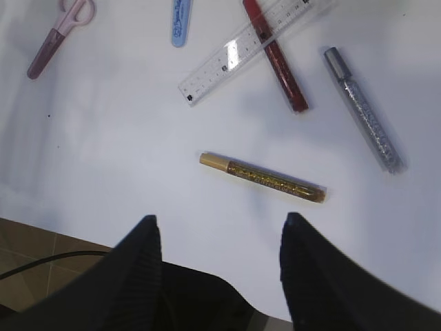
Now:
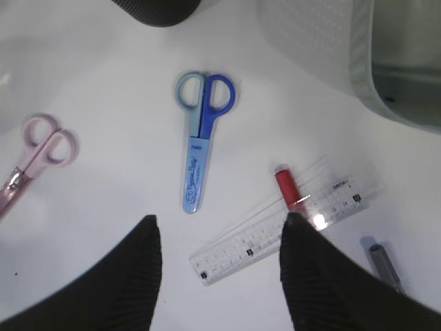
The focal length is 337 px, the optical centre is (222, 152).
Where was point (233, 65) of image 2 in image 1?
out of view
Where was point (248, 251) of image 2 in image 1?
[223, 67]
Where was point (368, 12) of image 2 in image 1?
out of view
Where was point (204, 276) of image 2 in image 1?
[190, 98]
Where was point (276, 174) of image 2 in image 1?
[243, 1]
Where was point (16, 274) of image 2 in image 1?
[49, 116]
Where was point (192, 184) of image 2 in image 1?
[178, 20]
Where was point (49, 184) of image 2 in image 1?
[75, 40]
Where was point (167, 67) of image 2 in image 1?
out of view
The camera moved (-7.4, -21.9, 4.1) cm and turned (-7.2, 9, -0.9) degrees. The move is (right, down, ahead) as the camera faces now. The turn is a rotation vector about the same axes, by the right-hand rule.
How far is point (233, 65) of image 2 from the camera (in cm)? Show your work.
Match in image 1: out of view, so can't triangulate
Depth ≈ 28.9 cm
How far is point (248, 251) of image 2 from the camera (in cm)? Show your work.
Match in image 1: (223, 67)
Lens distortion: small
Corrected for the turn = (223, 67) rotated by (7.2, -9, 0.9) degrees = (170, 18)
Parallax in y = 18 − 251 = -233 px
Pixels from centre = 18 − 152 = -134 px
Depth = (focal length × move down − pixels from centre × move ahead) / parallax = (337 × (-21.9) − (-134) × 4.1) / (-233) = (-7380.3 − (-549.4)) / (-233) = -6830.9 / (-233) = 29.3 cm
